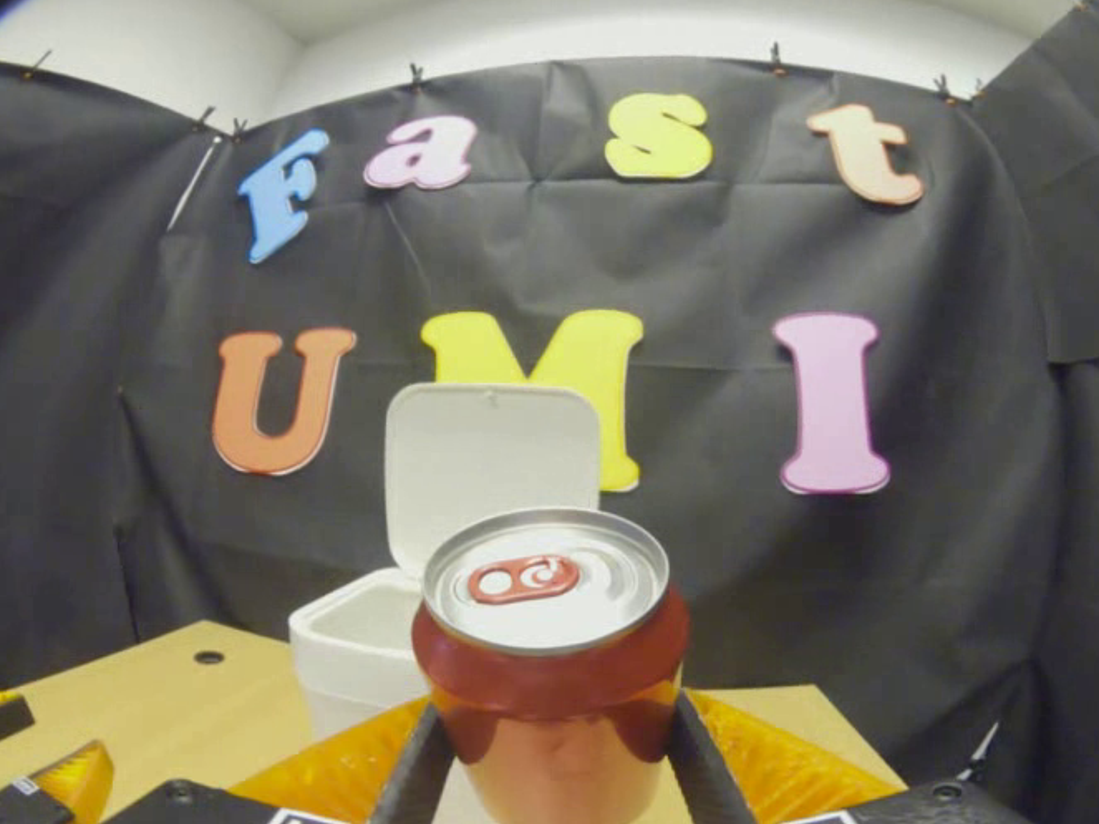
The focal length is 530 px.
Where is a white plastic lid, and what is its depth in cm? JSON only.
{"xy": [493, 446], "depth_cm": 44.0}
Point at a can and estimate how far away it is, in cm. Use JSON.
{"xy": [552, 617], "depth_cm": 10.0}
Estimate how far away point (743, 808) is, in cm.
7.5
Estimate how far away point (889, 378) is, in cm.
66.3
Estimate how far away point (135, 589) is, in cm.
86.3
